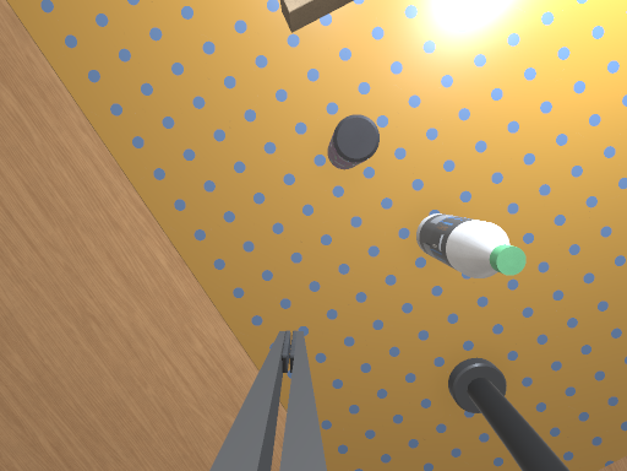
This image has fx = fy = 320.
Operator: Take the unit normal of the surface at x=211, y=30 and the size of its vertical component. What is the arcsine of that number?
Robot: 90°.
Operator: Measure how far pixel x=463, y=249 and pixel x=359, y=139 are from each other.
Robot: 173 mm.
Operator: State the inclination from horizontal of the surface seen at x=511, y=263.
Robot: 0°.
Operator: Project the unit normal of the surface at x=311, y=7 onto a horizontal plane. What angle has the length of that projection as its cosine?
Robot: 1°.
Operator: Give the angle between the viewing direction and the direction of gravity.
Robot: 8°.
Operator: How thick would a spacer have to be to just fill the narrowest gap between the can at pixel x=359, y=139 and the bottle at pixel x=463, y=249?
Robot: 137 mm.
